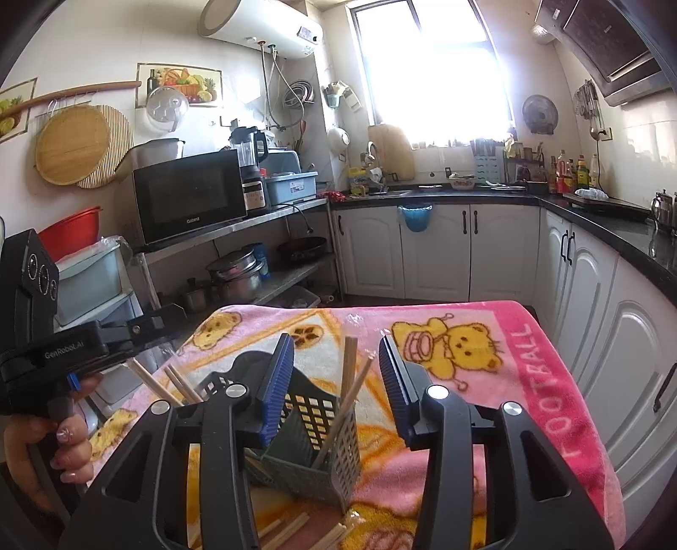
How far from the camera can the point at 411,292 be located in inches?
61.71

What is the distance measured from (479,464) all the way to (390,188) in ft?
6.094

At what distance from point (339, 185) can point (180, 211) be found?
1.337m

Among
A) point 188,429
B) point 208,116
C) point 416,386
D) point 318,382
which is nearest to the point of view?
point 188,429

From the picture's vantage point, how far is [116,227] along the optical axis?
31.20 inches

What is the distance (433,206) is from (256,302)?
1.018 m

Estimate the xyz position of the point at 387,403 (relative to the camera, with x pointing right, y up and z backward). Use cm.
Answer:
(7.2, -17.6, -33.1)

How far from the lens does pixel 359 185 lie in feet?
6.024

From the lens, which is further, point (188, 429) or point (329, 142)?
point (329, 142)

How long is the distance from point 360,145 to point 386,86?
1.939ft

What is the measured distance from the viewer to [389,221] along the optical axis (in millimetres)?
1445

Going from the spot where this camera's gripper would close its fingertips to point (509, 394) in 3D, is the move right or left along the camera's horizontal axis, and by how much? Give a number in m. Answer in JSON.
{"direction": "right", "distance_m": 0.247}

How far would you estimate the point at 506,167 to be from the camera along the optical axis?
1.370 metres

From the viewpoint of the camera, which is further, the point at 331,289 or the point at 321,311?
the point at 331,289

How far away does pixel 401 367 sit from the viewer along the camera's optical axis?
94 mm

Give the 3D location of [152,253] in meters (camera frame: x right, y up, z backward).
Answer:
(-0.574, 0.079, -0.666)

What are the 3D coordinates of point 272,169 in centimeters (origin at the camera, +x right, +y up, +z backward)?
(-38.6, 65.9, -145.0)

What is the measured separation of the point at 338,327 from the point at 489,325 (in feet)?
1.037

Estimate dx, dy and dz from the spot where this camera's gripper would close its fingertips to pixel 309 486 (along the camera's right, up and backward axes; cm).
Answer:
(-2.6, -15.3, -5.0)

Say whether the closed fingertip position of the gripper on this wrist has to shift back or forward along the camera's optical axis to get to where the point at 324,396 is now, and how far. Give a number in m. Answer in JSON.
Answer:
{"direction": "forward", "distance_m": 0.088}

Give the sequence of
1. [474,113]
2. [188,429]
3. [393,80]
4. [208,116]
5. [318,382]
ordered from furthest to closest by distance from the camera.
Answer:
[393,80], [474,113], [208,116], [318,382], [188,429]

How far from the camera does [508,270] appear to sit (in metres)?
1.210

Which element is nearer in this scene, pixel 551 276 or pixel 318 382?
pixel 318 382

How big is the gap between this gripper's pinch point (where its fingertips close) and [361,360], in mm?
324

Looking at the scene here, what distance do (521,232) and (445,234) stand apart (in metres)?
0.437

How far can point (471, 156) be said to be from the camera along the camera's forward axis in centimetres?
151.5

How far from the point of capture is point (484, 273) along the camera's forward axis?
129.0 cm
